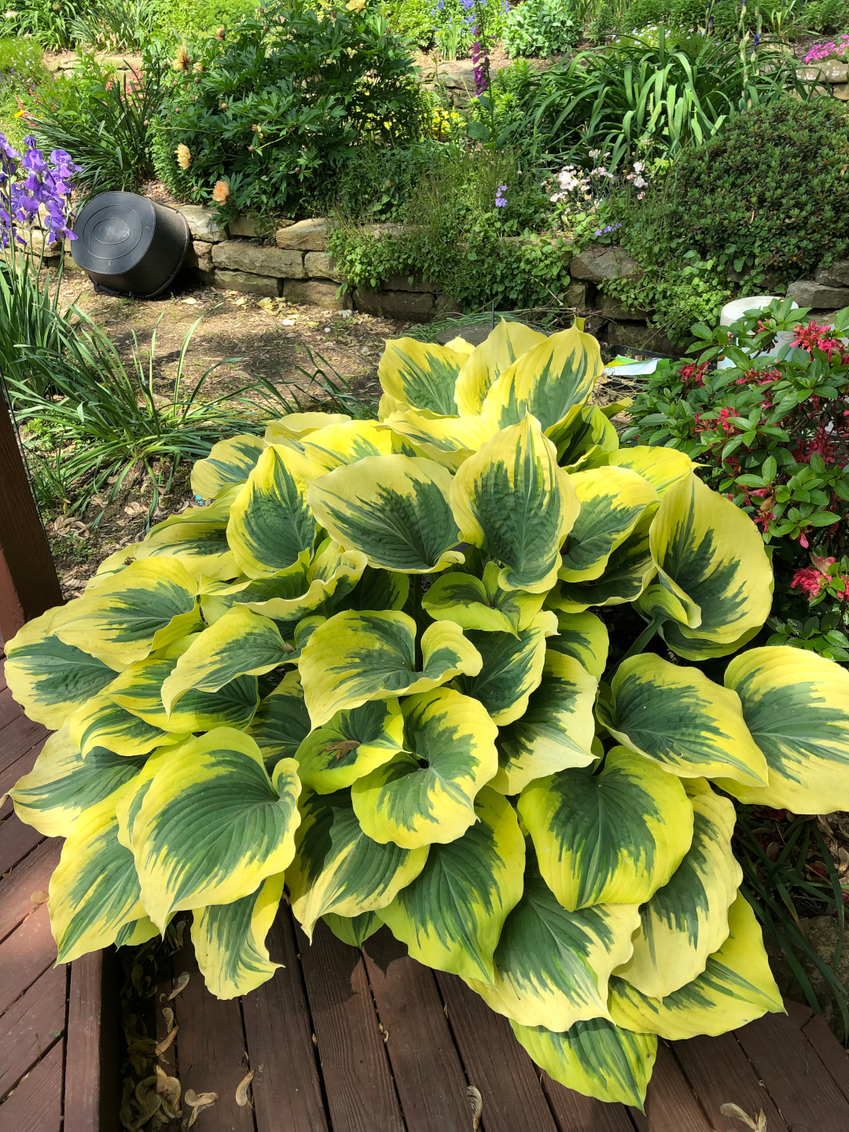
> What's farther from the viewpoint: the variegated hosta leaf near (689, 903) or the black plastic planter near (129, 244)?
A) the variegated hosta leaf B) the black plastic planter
B)
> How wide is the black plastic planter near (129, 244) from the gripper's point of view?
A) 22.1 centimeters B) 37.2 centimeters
B)
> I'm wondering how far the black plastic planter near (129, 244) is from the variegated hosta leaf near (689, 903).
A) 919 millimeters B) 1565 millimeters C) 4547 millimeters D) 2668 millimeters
D)
